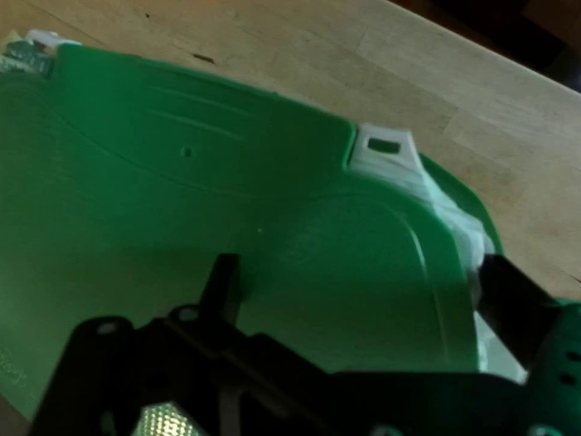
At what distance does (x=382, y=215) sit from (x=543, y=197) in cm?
25.7

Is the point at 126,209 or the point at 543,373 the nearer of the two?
the point at 543,373

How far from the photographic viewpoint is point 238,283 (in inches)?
6.04

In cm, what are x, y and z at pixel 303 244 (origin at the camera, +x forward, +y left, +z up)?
(15.3, -0.4, -0.9)

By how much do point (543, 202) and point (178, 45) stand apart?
32.9 centimetres

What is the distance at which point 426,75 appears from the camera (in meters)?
0.35

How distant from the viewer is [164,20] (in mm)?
393

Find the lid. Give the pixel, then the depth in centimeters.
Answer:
(154, 182), 16.2 centimeters

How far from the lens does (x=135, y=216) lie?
16.6cm

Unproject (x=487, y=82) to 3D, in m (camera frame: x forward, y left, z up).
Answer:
(0.338, -0.146, 0.101)

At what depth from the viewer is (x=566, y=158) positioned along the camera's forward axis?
0.34m

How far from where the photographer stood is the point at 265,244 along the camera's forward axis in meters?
0.16

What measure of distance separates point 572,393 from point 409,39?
0.32m

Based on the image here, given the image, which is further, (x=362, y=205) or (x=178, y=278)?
(x=178, y=278)

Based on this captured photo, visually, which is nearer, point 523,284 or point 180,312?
point 180,312

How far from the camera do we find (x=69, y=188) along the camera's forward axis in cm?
17.0

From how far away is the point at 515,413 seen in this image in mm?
76

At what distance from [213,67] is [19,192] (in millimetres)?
251
